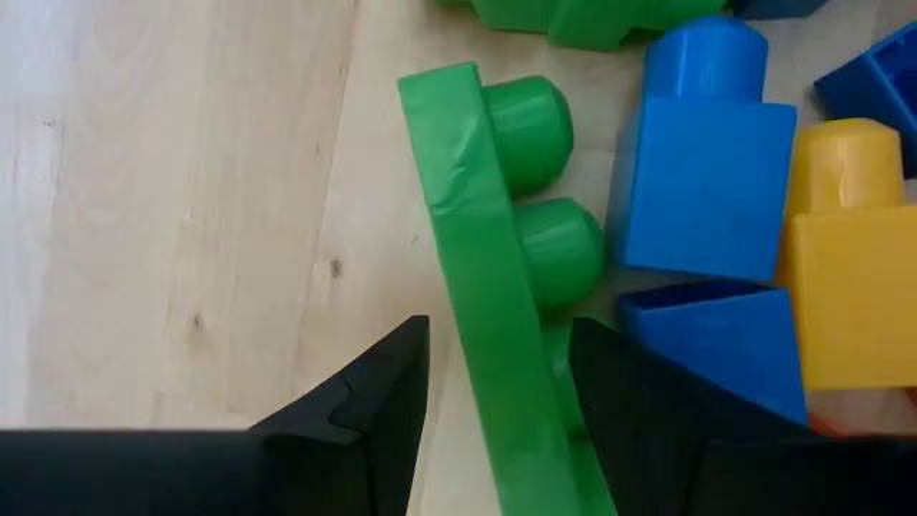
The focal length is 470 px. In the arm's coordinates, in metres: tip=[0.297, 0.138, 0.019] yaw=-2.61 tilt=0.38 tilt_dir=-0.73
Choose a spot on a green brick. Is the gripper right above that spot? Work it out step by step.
Green brick: at (493, 310)
Spot straight below the gripper: (505, 343)
Error right in the picture ≈ -0.002 m
Error up in the picture ≈ 0.009 m
Picture right, in the arm's axes = (cos(yaw), sin(yaw)) = (cos(-2.61), sin(-2.61)) = (-0.862, -0.507)
Picture up, in the arm's axes = (-sin(yaw), cos(yaw)) = (0.507, -0.862)
Move = error right × picture right + error up × picture up = -0.002 × (-0.862, -0.507) + 0.009 × (0.507, -0.862) = (0.006, -0.007) m
New position = tip + move = (0.297, 0.138) + (0.006, -0.007) = (0.303, 0.131) m
Distance to move = √(0.006² + (-0.007)²) = 0.009 m
Lined up (within 0.02 m)? 0.009 < 0.02, so yes
